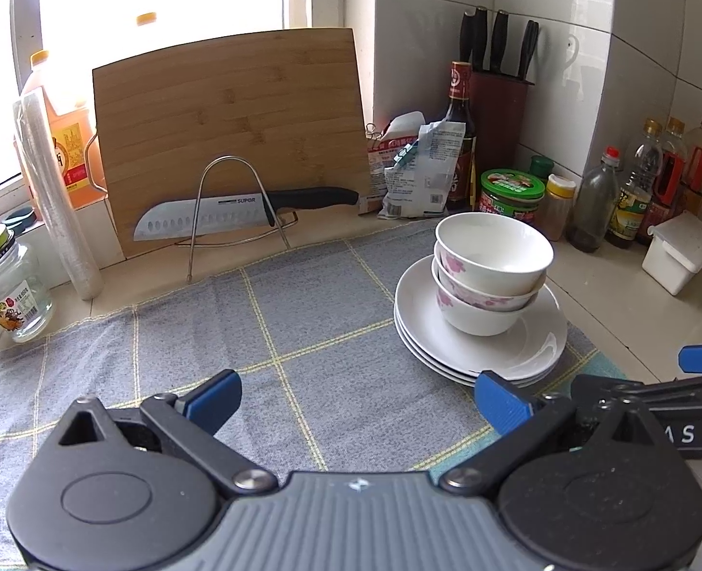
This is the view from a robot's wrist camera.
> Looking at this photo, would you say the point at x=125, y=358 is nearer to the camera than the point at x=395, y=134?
Yes.
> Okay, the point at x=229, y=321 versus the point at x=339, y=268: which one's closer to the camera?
The point at x=229, y=321.
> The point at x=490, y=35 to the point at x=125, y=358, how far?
~73.1 centimetres.
